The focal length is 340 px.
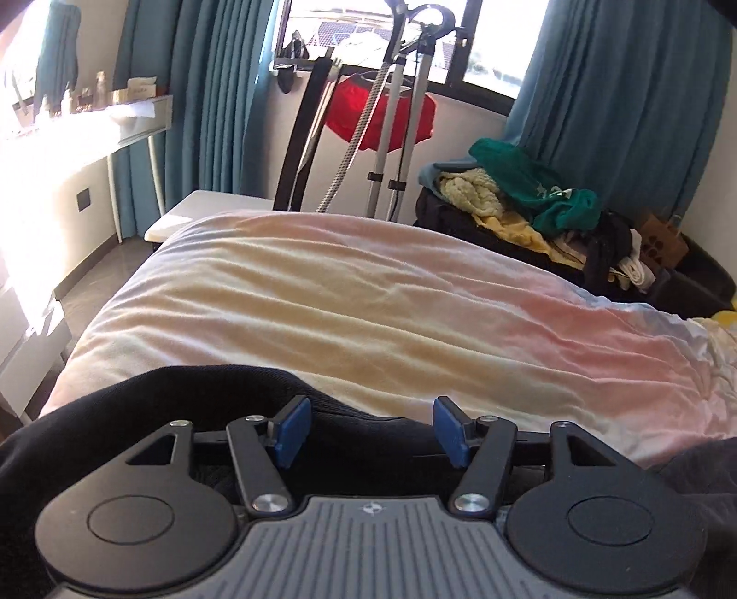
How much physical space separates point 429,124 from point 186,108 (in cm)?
114.7

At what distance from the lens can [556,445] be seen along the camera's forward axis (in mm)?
79

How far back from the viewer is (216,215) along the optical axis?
17.63 inches

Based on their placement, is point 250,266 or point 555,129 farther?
point 555,129

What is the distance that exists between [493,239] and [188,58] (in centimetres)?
162.6

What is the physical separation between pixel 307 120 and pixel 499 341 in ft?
2.22

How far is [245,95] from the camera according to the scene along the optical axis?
1210 mm

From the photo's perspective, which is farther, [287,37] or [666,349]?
[287,37]

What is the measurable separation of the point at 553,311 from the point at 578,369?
0.314 feet

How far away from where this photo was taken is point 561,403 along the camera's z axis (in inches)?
13.48

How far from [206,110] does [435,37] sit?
1158 millimetres

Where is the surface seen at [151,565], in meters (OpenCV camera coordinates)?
(-0.038, 0.041, 0.037)

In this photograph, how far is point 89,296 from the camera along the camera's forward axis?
121.2 cm

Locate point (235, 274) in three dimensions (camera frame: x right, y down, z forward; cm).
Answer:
(-15.4, -5.3, 35.6)

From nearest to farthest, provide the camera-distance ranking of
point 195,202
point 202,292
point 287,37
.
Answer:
1. point 202,292
2. point 195,202
3. point 287,37

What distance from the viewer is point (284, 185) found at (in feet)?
2.70

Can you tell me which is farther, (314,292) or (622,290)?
(622,290)

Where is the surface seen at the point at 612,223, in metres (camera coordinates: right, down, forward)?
(1.000, -0.413, 1.143)

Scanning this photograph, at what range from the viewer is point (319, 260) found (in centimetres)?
39.4

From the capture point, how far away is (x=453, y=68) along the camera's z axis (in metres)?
1.30

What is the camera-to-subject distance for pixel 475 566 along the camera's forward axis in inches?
1.75

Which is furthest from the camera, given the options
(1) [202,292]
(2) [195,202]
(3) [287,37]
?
(3) [287,37]

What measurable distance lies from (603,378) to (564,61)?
150.5 cm
